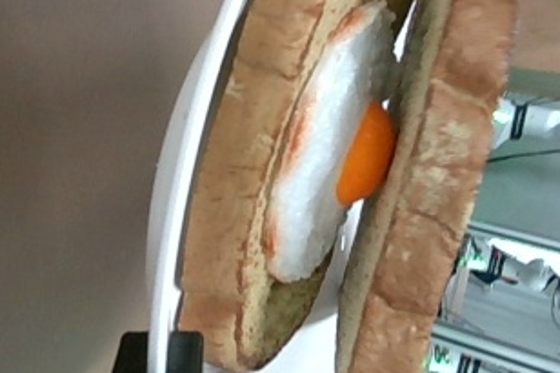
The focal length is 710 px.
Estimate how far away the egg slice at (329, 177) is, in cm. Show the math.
Actual size ≈ 8.5 cm
Opposite edges: (301, 277), (380, 2)
Size in pixels = √((380 − 301)² + (277 − 2)²) = 286 px
Distance from the camera = focal length × actual size ÷ size in pixels = 710 × 8.5 ÷ 286 = 21.1 cm
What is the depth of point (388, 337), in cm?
18.6
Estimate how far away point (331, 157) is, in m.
0.201
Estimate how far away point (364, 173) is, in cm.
20.6
